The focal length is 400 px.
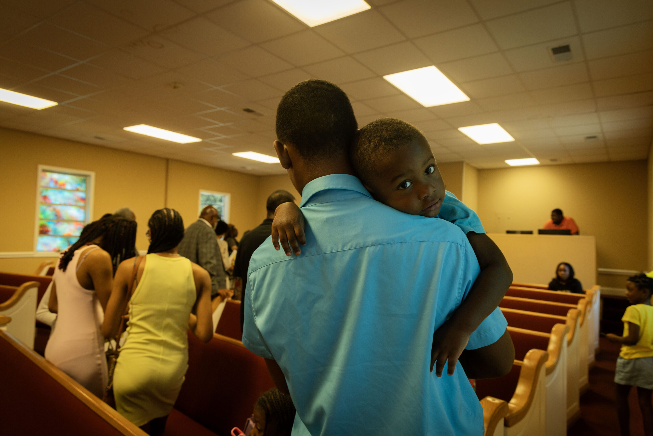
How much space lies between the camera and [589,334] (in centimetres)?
448

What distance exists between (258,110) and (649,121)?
5.86m

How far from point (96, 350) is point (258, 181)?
432 inches

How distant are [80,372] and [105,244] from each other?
2.34 ft

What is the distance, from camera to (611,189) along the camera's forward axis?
9.23 metres

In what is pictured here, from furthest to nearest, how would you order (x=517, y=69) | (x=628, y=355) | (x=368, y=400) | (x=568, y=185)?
(x=568, y=185)
(x=517, y=69)
(x=628, y=355)
(x=368, y=400)

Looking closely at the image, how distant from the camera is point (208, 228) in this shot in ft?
14.1

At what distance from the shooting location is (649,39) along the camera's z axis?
3.49 meters

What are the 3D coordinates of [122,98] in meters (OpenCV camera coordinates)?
(-2.81, -1.64, 5.48)

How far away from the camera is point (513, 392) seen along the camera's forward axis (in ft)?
6.93

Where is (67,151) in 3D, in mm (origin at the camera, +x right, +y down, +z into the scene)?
(-5358, -1375, 8250)

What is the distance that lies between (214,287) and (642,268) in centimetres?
921

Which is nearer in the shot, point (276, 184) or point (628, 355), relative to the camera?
point (628, 355)

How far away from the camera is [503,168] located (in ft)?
34.3

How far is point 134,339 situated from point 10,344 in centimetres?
54

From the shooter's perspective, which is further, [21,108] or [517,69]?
[21,108]

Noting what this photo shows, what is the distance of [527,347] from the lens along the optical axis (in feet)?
8.71

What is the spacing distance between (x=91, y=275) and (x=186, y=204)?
892 cm

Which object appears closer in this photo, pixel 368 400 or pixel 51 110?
pixel 368 400

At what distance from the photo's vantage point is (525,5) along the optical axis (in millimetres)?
3014

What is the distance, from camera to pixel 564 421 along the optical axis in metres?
2.54

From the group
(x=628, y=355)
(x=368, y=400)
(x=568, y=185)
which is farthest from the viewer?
(x=568, y=185)

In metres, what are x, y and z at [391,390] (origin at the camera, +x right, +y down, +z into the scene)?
(0.11, 0.29, 0.67)
